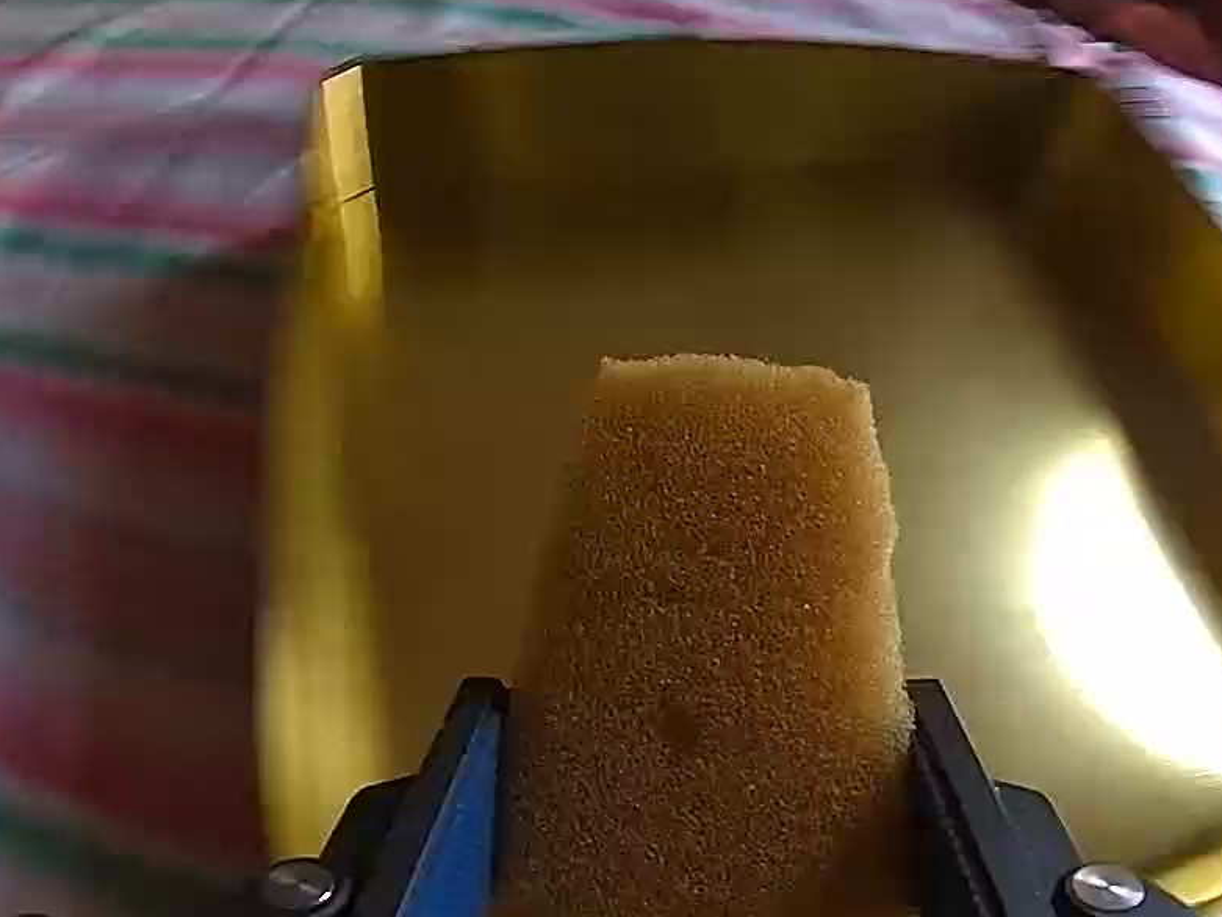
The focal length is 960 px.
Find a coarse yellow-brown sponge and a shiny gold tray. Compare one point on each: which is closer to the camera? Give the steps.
Coarse yellow-brown sponge: at (715, 719), depth ≈ 10.9 cm
Shiny gold tray: at (1141, 492), depth ≈ 26.6 cm
Comparison: 10.9 < 26.6
Answer: coarse yellow-brown sponge
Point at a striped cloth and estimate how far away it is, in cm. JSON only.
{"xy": [19, 246], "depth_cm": 27.1}
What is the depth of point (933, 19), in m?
0.437
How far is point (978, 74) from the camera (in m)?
0.317
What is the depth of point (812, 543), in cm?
12.5
